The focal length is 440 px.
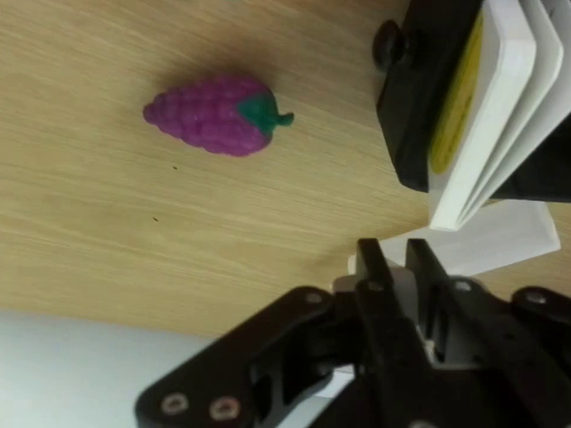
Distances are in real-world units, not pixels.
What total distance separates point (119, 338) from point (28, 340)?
0.296 feet

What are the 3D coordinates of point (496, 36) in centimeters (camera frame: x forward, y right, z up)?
(13.7, 6.8, 5.7)

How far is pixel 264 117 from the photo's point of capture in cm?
23.6

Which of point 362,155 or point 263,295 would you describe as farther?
point 263,295

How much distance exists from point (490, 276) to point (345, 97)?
28.8 centimetres

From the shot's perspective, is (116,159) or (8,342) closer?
(116,159)

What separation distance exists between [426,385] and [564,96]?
0.369 feet

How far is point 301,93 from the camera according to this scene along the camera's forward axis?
0.268m

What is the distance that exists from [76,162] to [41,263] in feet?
0.486

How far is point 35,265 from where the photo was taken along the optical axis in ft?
1.359

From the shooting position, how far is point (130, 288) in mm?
447

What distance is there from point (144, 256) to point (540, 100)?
34.7cm

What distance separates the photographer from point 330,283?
441mm

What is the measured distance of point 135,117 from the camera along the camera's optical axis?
0.284m

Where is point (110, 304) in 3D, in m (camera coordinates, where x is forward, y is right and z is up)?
(0.474, -0.183, -0.095)

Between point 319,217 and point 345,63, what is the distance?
140 mm

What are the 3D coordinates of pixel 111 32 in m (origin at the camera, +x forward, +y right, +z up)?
(0.241, -0.092, 0.097)

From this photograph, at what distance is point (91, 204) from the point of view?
34.8 cm

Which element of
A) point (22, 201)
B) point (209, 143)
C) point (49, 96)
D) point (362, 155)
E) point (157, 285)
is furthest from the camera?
point (157, 285)

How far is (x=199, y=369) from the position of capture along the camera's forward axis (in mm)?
93

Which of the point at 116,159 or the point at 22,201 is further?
the point at 22,201

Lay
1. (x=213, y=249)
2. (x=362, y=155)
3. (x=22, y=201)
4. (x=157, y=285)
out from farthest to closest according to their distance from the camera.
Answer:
(x=157, y=285)
(x=213, y=249)
(x=22, y=201)
(x=362, y=155)

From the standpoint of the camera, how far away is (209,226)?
0.369 meters
